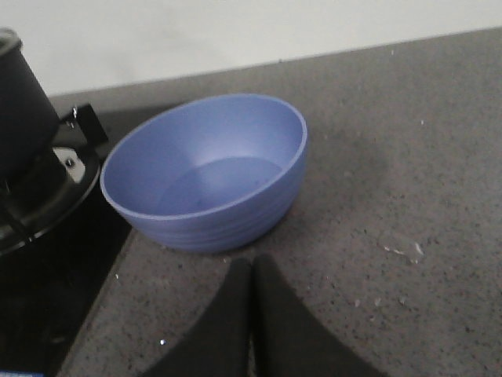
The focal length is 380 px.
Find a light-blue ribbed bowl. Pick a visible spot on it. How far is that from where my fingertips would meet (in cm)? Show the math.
Where the fingertips would meet: at (256, 284), depth ~ 11.7 cm
Light-blue ribbed bowl: at (206, 176), depth ~ 33.5 cm
Forward = object depth - fingertip depth = 33.5 - 11.7 = 21.8 cm
Right of the fingertips ~ -4.2 cm
Down from the fingertips ~ -3.5 cm
Straight-line distance = sqrt(forward**2 + right**2 + down**2) = sqrt(21.8**2 + (-4.2)**2 + (-3.5)**2) = 22.5 cm
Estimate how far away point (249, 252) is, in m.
0.280
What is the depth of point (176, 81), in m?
0.564
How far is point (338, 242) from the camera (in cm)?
27.0
